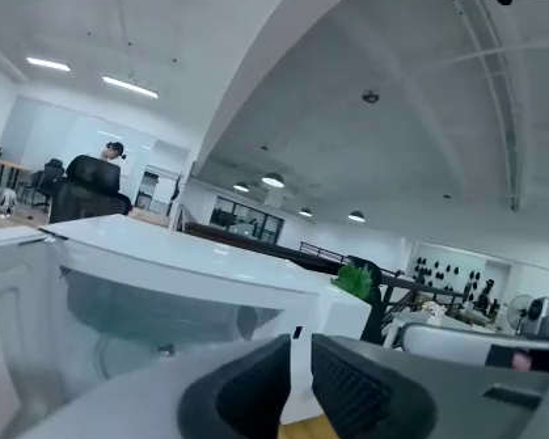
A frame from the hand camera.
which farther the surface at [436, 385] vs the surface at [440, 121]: The surface at [440, 121].
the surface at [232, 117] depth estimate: 6.9ft.
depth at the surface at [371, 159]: 10.8ft.
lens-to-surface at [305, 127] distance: 10.1ft.
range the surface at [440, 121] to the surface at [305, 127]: 6.5ft.
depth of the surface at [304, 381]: 0.8ft.
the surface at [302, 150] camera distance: 12.4ft.
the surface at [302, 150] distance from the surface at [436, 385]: 13.2ft.
